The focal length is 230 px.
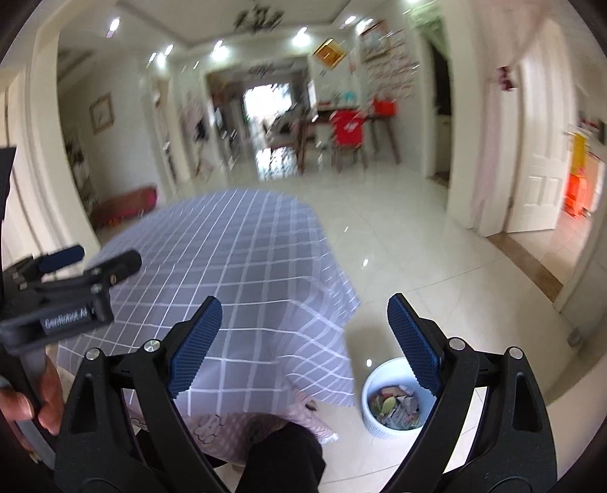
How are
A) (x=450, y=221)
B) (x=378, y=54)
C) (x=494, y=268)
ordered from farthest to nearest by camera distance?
(x=378, y=54) → (x=450, y=221) → (x=494, y=268)

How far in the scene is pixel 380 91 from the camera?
118.70 inches

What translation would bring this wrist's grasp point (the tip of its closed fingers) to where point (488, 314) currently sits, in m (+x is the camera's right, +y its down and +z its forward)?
(0.940, 0.379, 0.740)

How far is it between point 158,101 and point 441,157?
4.451 m

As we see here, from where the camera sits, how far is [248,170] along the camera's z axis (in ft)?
12.222

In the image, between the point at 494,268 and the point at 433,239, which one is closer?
the point at 494,268

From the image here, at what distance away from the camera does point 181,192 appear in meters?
3.323

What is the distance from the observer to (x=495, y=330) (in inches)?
30.80

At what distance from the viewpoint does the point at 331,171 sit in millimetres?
3104

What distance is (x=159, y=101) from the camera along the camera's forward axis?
9.844ft

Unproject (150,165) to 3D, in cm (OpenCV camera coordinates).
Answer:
(-212.8, -94.3, 262.7)

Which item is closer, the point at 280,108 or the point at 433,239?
the point at 433,239

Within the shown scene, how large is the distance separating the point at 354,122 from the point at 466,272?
87.75 inches

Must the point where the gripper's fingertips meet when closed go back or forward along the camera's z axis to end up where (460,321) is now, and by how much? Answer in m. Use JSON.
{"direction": "forward", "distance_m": 0.768}

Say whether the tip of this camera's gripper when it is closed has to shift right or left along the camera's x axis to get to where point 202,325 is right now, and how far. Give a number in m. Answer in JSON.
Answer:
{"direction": "left", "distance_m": 0.045}

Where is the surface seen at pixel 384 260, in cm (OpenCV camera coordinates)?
(49.4, 16.4, 139.4)

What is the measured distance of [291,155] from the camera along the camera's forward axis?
3721 mm

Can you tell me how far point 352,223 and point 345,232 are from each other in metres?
0.144

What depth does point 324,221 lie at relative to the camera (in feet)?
6.266

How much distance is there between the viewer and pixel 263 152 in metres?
4.753

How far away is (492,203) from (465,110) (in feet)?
2.292

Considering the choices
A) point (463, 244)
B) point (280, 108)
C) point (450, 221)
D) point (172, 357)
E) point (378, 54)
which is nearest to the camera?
point (172, 357)

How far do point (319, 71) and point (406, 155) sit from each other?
2564mm

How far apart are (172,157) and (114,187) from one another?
135.2 centimetres

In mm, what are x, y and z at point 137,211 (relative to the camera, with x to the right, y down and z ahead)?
(-2293, -308, 2612)

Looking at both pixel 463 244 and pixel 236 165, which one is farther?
pixel 236 165

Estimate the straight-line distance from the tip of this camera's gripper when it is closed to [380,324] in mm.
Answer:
1011
